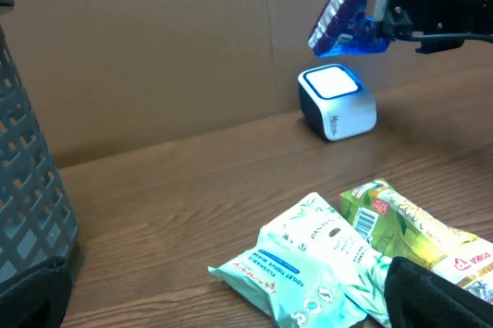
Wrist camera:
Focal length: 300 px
How far do I need to slide sideways to line up with the green-yellow foil packet @ x=401, y=231? Answer in a sentence.
=> To be in line with the green-yellow foil packet @ x=401, y=231, the fingertips should slide 15.0 cm right.
Robot self-check: advance 5.9 cm in gripper direction; still short of the green-yellow foil packet @ x=401, y=231?
=> yes
Which way is the cream Pantene tube @ x=311, y=225 from the fingertips, left or right, and how far? Answer in a sentence.
=> The lateral move that lines the hand up with the cream Pantene tube @ x=311, y=225 is 8.6 cm right.
Along the approach direction, how far is the cream Pantene tube @ x=311, y=225 past the fingertips? Answer in a sentence.
=> In the gripper's forward direction, the gap from the tips to the cream Pantene tube @ x=311, y=225 measures 16.7 cm.
